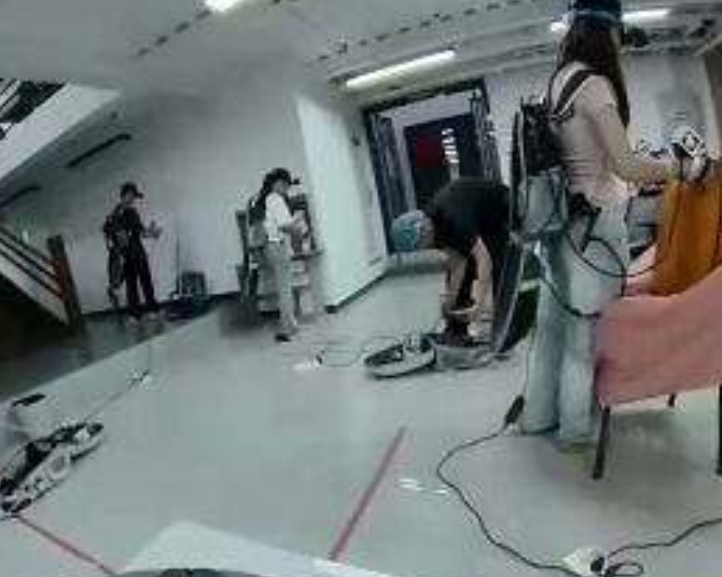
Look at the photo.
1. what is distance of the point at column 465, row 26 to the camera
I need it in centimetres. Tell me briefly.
Around 447 cm.
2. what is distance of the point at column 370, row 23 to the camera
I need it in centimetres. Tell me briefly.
Around 425 cm.
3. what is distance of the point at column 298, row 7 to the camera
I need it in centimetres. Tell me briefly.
Around 348 cm.
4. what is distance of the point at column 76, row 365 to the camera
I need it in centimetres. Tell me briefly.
Around 266 cm.
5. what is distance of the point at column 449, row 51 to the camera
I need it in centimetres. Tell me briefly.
Around 429 cm.
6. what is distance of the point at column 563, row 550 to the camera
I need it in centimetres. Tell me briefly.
Around 112 cm.
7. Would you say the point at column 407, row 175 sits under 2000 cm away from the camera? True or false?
True.
